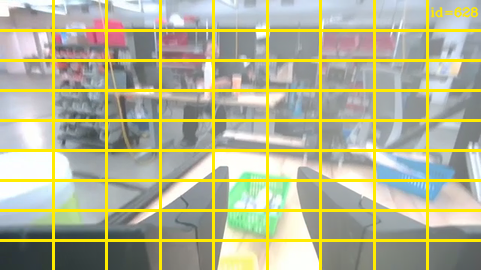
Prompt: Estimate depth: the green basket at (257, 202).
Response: ~50.5 cm.

